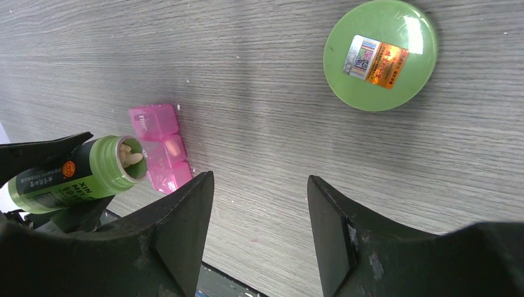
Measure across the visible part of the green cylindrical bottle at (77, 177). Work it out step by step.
Physical size ~ 4.0 cm
Edge pixels: (70, 153), (85, 201)
Apparent size = sqrt((85 - 70)**2 + (201 - 153)**2) = 50 px
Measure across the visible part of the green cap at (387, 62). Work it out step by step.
Physical size ~ 4.8 cm
Edge pixels: (342, 17), (417, 92)
Apparent size = sqrt((417 - 342)**2 + (92 - 17)**2) = 106 px
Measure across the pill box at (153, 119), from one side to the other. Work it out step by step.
Physical size ~ 3.0 cm
Edge pixels: (150, 105), (158, 140)
Apparent size = sqrt((158 - 150)**2 + (140 - 105)**2) = 36 px
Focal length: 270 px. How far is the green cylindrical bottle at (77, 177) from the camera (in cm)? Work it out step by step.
Distance = focal length * physical size / apparent size = 270 * 4.0 / 50 = 21.6 cm
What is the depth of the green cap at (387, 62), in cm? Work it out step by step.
Distance = focal length * physical size / apparent size = 270 * 4.8 / 106 = 12.2 cm
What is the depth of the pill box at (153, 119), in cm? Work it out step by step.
Distance = focal length * physical size / apparent size = 270 * 3.0 / 36 = 22.5 cm
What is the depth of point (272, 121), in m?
0.187
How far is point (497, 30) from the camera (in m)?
0.109
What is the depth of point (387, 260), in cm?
5.2
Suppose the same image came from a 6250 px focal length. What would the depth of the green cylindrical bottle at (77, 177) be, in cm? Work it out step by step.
Distance = focal length * physical size / apparent size = 6250 * 4.0 / 50 = 500.0 cm
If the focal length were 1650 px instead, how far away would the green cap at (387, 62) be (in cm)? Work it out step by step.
Distance = focal length * physical size / apparent size = 1650 * 4.8 / 106 = 74.7 cm
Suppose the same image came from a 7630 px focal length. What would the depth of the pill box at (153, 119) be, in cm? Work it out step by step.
Distance = focal length * physical size / apparent size = 7630 * 3.0 / 36 = 635.8 cm
